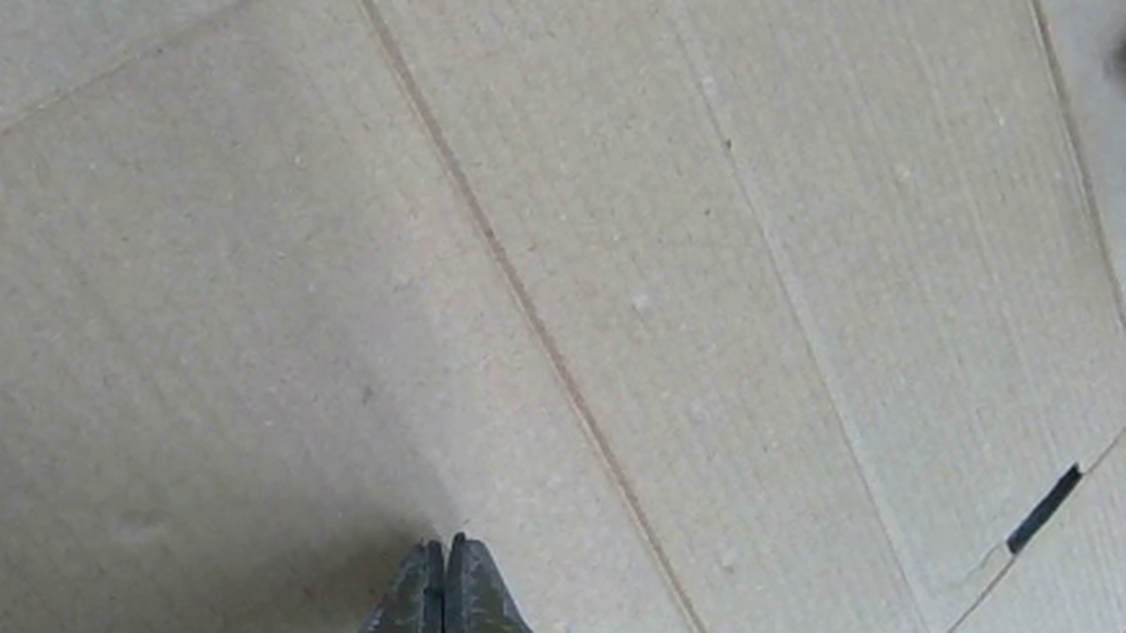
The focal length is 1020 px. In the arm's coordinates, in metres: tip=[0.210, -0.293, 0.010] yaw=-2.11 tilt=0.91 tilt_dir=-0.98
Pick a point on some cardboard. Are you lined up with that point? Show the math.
Cardboard: at (680, 215)
Spot straight below the gripper: (441, 571)
Gap right in the image ≈ 0.047 m
Gap up in the image ≈ 0.055 m
Image right, in the arm's axes = (cos(yaw), sin(yaw)) = (cos(-2.11), sin(-2.11)) = (-0.513, -0.858)
Image up, in the arm's axes = (-sin(yaw), cos(yaw)) = (0.858, -0.513)
Move = gap right × image right + gap up × image up = 0.047 × (-0.513, -0.858) + 0.055 × (0.858, -0.513) = (0.023, -0.069) m
Goal = tip + move = (0.210, -0.293) + (0.023, -0.069) = (0.233, -0.362) m
Distance to move = √(0.023² + (-0.069)²) = 0.073 m
Lined up (within 0.02 m)? 0.073 ≥ 0.02, so no
